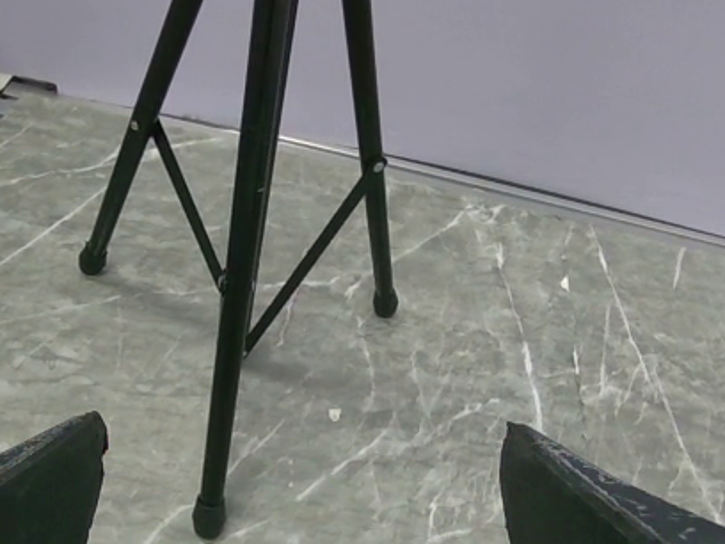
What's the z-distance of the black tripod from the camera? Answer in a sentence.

In camera coordinates, the black tripod has a depth of 274 millimetres.

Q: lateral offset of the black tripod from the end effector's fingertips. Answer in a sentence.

The left/right gap between the gripper fingers and the black tripod measures 16 millimetres to the left.

